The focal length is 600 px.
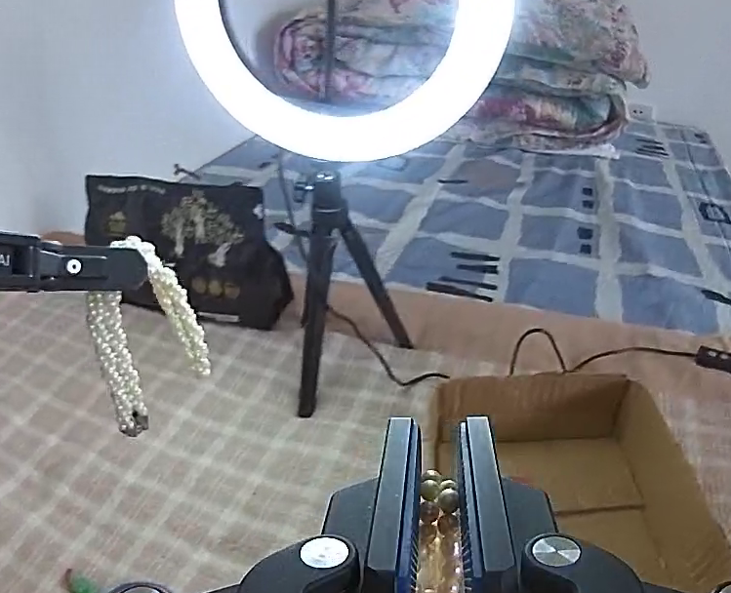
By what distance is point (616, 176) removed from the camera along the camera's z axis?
40.61 inches

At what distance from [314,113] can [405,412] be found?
255 millimetres

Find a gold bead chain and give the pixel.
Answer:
(439,496)

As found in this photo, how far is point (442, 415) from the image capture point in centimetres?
46.3

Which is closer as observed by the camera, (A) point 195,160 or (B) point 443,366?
(B) point 443,366

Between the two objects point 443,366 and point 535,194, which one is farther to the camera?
point 535,194

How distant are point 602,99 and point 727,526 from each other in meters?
0.893

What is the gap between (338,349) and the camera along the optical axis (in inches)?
22.91

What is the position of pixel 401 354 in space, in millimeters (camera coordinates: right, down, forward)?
(34, 56, 575)

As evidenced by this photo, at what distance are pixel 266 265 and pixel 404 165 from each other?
1.756 feet

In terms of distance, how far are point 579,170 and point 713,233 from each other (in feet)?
0.957

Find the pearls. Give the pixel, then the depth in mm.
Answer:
[112,350], 245 mm

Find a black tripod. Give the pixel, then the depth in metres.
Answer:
(322, 221), 0.491 metres

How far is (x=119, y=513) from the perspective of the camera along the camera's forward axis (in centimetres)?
41.2

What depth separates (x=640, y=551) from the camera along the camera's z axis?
0.361m

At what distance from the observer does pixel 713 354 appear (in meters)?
0.532

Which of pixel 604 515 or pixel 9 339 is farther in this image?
pixel 9 339

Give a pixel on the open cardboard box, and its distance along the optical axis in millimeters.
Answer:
(655,472), 389 millimeters

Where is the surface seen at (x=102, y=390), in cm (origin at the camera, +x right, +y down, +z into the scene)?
(-25.2, 8.9, 53.0)

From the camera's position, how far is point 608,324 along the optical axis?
0.602 m

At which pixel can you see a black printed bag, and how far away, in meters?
(185,248), 0.602 meters

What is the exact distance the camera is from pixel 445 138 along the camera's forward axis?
1.183m
